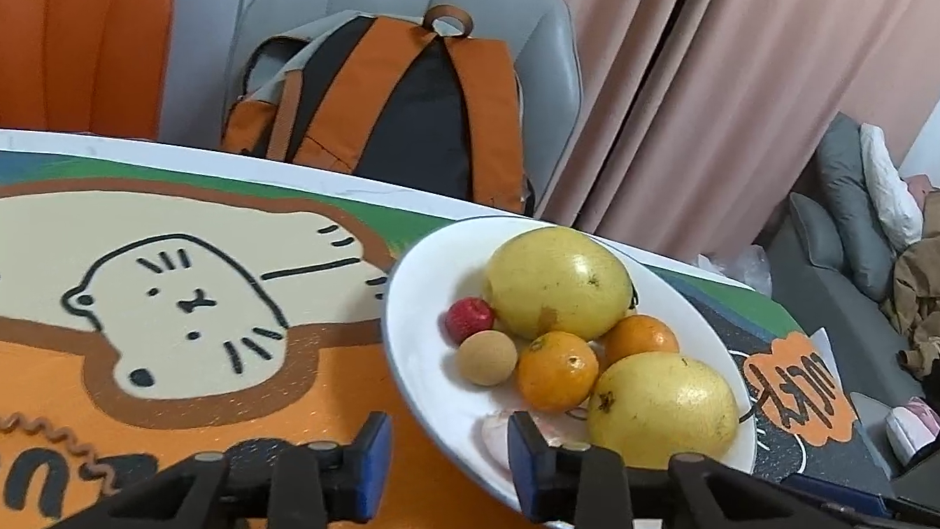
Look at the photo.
Q1. Distance of the small round tan fruit at (x=485, y=356) from the lens? Reply in plain English.
A1. 9.5 inches or so.

Q2. Determine whether the small round tan fruit at (x=485, y=356) is narrower than 3 inches. True or false?
A2. true

Q3. If I'm looking through this camera, how far away is the white bowl? Reply in plain English.
A3. Its depth is about 10.6 inches.

Q4. What's the depth to the backpack? Reply in plain English.
A4. Close to 22.1 inches.

Q5. Straight-line distance, the white bowl at (x=439, y=271) to the backpack at (x=388, y=100)? Reply in plain English.
A5. I'd say 14.5 inches.

